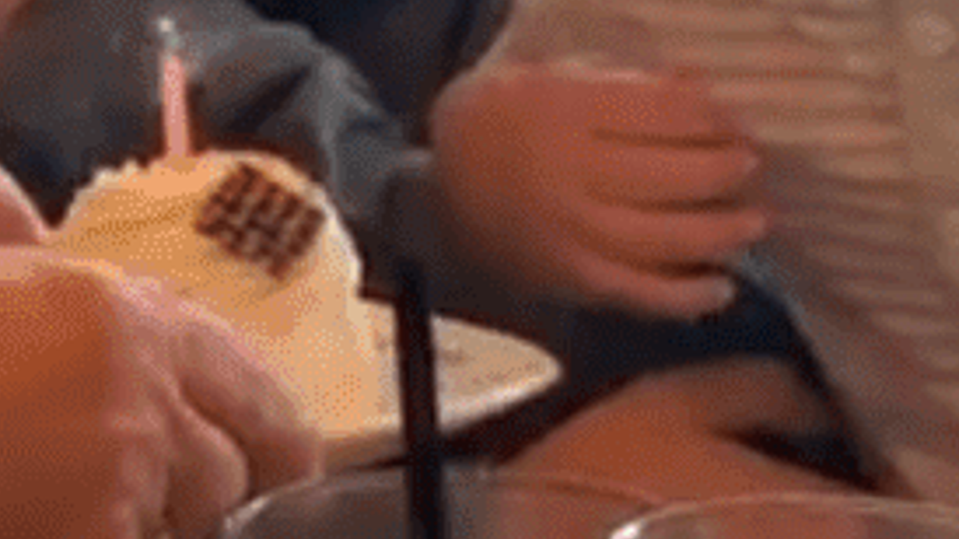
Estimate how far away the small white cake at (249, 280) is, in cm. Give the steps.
Edges: (76, 194), (392, 413)
Physical size ≈ 10.0 cm
Size in pixels = √((392 − 76)² + (413 − 194)²) = 384 px
Focal length ≈ 3840 px
Depth = focal length × physical size / size in pixels = 3840 × 10.0 / 384 = 100.0 cm
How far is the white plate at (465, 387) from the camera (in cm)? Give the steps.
Edges: (329, 464), (558, 364)
Physical size ≈ 6.4 cm
Size in pixels = √((558 − 329)² + (464 − 364)²) = 250 px
Depth = focal length × physical size / size in pixels = 3840 × 6.4 / 250 = 98.3 cm
